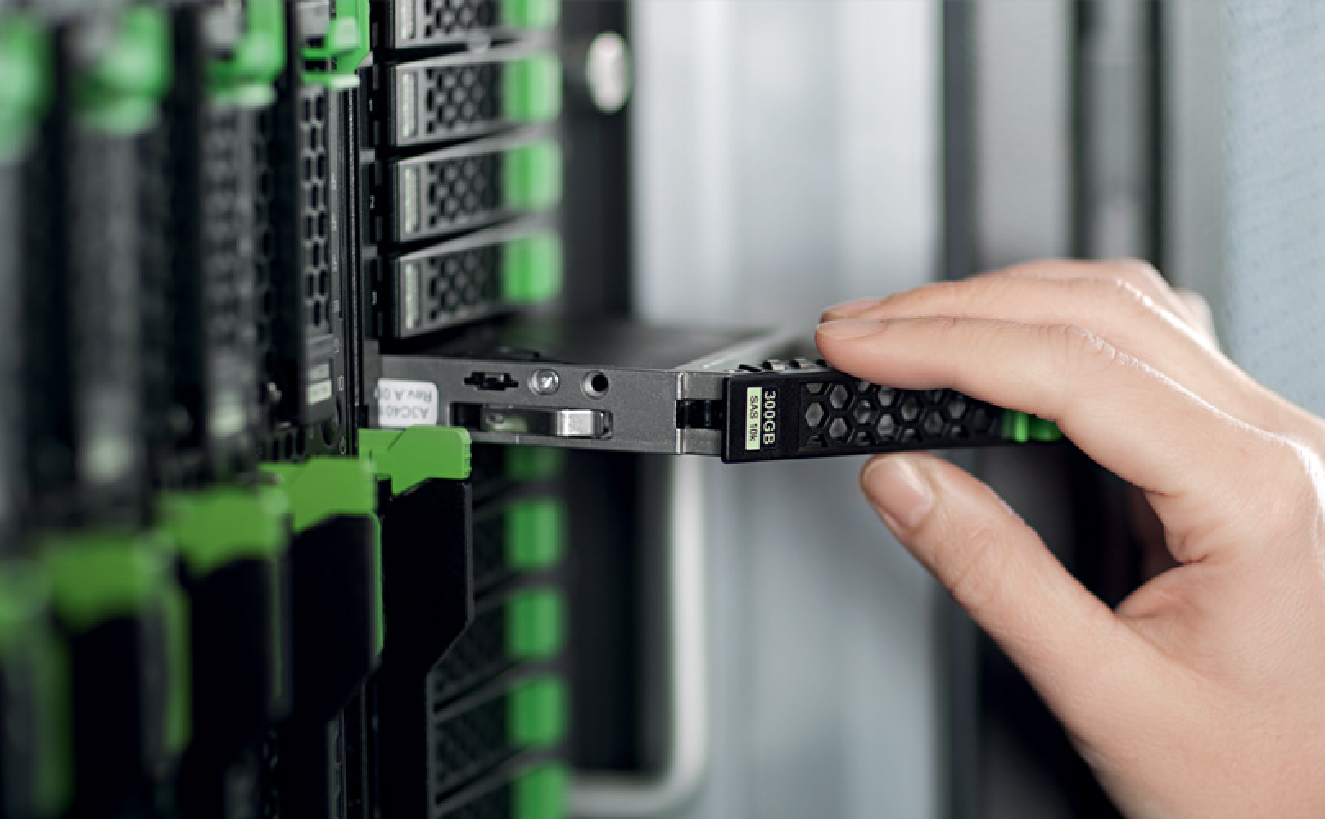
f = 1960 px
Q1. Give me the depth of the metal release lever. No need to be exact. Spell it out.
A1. Three hundred eighty-nine millimetres.

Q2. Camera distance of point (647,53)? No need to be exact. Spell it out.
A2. Five hundred eleven millimetres.

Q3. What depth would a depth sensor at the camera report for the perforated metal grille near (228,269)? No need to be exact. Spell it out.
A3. Three hundred twenty-four millimetres.

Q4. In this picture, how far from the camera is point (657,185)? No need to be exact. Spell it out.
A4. Five hundred fourteen millimetres.

